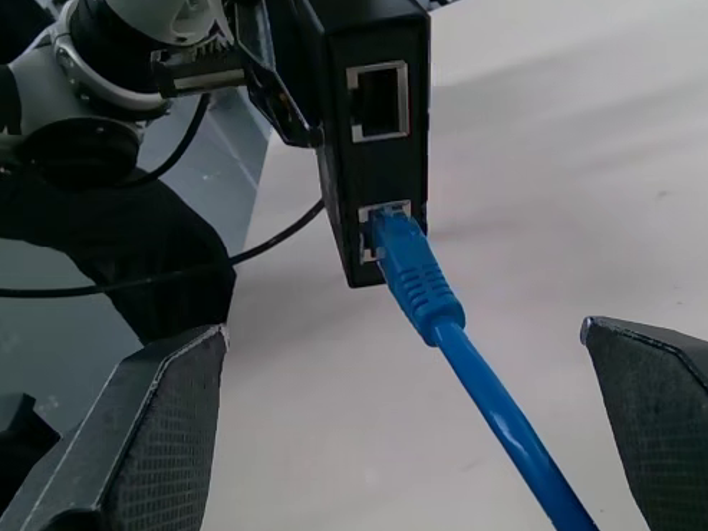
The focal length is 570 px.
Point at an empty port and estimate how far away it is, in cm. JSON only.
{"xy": [379, 99], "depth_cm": 11.8}
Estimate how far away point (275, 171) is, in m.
0.423
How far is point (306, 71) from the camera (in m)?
0.124
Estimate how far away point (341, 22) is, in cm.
11.1
